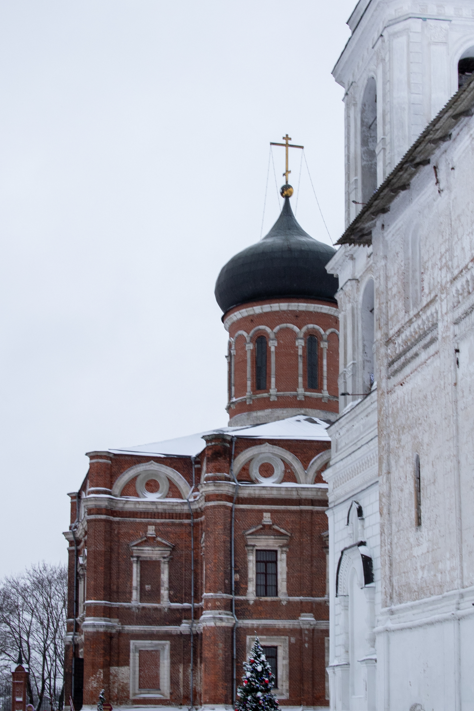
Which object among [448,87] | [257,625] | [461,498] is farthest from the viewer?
[257,625]

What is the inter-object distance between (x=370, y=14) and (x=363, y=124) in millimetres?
2696

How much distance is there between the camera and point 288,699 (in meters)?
39.9

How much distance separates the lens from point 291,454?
41787 millimetres

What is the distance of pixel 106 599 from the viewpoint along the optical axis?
137 feet

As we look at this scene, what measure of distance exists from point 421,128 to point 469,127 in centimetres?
674

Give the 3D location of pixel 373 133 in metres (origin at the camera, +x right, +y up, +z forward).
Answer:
(3.21, 5.23, 29.60)

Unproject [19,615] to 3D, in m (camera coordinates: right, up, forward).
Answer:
(-13.30, -15.87, 78.53)

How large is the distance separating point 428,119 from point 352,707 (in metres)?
12.4

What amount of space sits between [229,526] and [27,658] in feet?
137

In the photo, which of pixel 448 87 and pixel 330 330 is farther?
pixel 330 330

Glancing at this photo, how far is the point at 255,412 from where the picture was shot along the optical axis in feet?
150

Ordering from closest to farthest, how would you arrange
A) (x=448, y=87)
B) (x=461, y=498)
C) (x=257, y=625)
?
(x=461, y=498), (x=448, y=87), (x=257, y=625)

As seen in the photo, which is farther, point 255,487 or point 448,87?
point 255,487

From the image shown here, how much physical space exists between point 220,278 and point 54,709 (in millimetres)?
33088

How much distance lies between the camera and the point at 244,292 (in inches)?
1834

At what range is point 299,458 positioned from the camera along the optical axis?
41.8 metres

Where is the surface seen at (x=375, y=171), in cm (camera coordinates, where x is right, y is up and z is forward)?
(326, 431, 2951)

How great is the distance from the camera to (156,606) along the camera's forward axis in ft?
138

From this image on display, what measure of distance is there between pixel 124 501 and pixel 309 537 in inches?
249

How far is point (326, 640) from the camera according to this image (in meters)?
41.4

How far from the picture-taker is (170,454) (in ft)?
142
